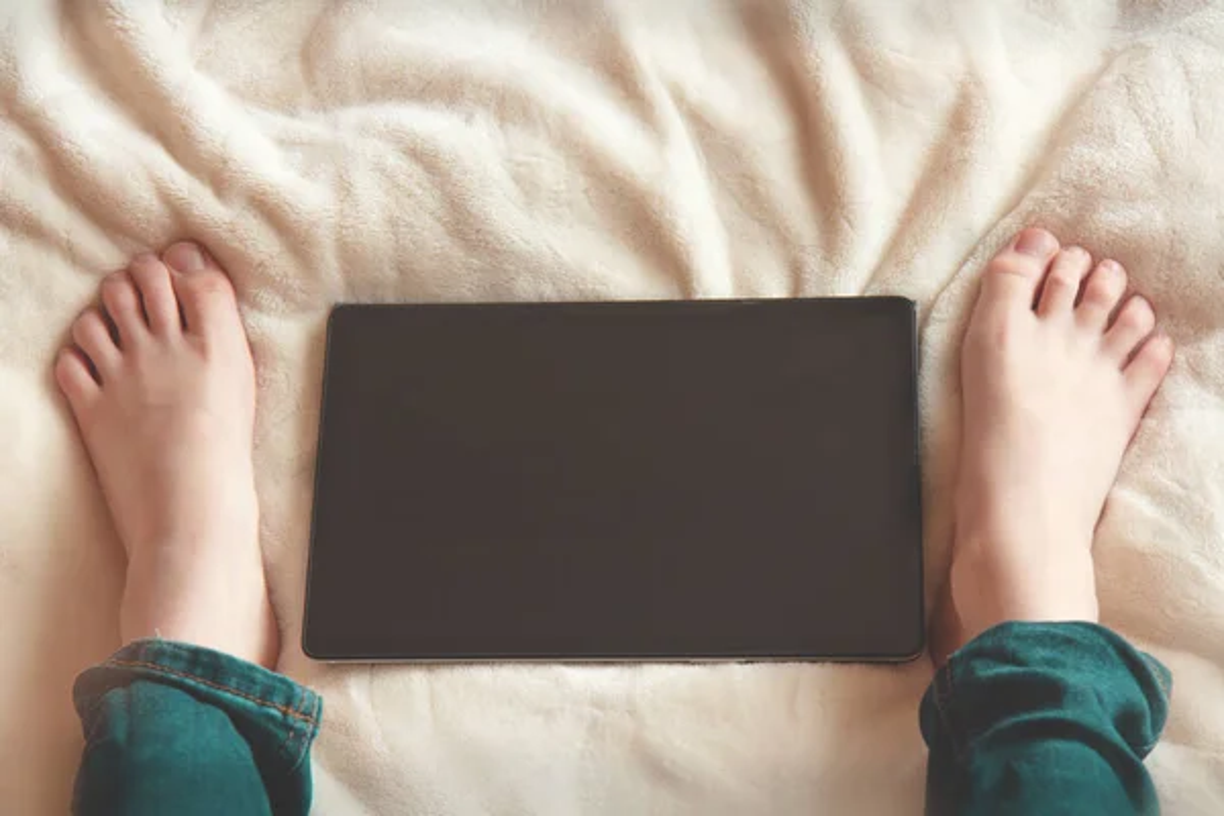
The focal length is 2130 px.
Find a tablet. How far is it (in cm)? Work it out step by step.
Position in the image: (621, 482)
Edge pixels: (315, 494), (914, 476)
Size in pixels = sqrt((914 - 315)^2 + (494 - 476)^2) = 599 px
Real size ≈ 24.5 cm
Depth = focal length * real size / size in pixels = 2130 * 24.5 / 599 = 87.1 cm
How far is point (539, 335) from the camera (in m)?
0.89
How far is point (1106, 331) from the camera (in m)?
0.89
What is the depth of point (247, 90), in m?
0.92
